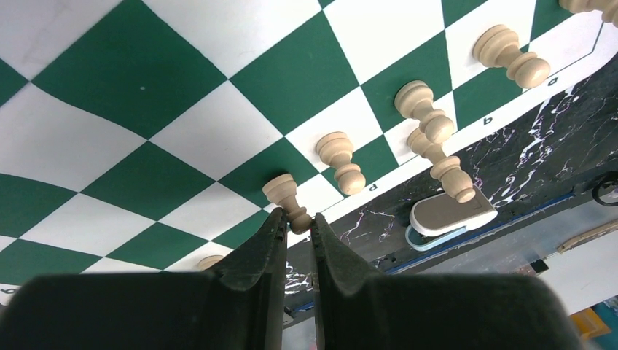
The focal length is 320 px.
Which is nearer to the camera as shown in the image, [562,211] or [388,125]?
[388,125]

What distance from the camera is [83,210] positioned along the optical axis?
0.127m

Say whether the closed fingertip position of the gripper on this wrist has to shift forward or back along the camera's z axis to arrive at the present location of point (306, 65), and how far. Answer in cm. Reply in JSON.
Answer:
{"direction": "back", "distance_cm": 4.1}

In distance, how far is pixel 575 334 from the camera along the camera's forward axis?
30 mm

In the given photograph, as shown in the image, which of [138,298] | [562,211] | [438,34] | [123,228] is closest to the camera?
[138,298]

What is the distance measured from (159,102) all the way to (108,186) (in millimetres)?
45

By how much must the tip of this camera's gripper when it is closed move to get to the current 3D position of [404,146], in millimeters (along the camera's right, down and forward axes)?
(57, -34, 20)

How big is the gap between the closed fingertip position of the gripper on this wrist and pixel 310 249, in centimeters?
9.6

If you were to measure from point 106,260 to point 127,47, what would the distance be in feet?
0.395

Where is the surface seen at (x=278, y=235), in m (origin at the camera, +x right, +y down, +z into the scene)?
(-0.008, 0.020, 0.108)

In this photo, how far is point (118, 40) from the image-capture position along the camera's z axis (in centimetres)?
8.3

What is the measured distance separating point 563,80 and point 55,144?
0.782 ft

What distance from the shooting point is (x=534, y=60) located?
0.113 meters

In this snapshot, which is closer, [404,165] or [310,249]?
[404,165]

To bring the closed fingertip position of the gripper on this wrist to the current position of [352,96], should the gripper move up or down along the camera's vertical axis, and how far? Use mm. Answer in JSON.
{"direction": "up", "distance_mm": 51}

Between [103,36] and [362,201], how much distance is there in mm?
160

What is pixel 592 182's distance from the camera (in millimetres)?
363

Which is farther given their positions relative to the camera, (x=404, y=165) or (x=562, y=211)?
(x=562, y=211)

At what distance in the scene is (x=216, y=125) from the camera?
116 mm

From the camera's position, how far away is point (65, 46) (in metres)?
0.080

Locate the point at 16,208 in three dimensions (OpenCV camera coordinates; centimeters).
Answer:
(-10.6, 1.1, 11.5)

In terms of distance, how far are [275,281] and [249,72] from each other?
6.6cm

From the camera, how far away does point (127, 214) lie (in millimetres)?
138

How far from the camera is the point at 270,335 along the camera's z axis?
76 millimetres

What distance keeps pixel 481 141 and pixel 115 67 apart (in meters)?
0.198

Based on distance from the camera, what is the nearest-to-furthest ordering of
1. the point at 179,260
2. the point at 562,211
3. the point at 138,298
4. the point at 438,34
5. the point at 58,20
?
the point at 138,298, the point at 58,20, the point at 438,34, the point at 179,260, the point at 562,211

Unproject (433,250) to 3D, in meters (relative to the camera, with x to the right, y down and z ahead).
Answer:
(0.148, 0.082, 0.355)
